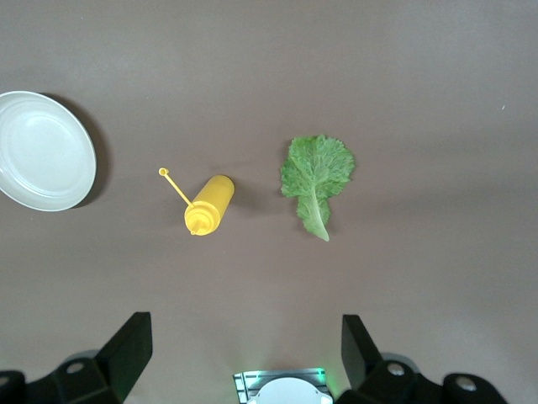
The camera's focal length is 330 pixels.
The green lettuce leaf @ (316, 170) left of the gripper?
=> no
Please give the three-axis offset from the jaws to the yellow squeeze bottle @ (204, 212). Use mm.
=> 71mm to the left, 19mm up and 256mm forward to reach the yellow squeeze bottle @ (204, 212).
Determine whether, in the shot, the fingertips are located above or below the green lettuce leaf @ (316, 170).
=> In the shot, the fingertips are below the green lettuce leaf @ (316, 170).
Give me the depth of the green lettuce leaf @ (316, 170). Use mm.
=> The camera is 520mm from the green lettuce leaf @ (316, 170).
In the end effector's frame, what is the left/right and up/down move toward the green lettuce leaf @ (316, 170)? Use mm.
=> The in-plane displacement from the gripper axis to the green lettuce leaf @ (316, 170) amounts to 87mm to the right and 70mm up.
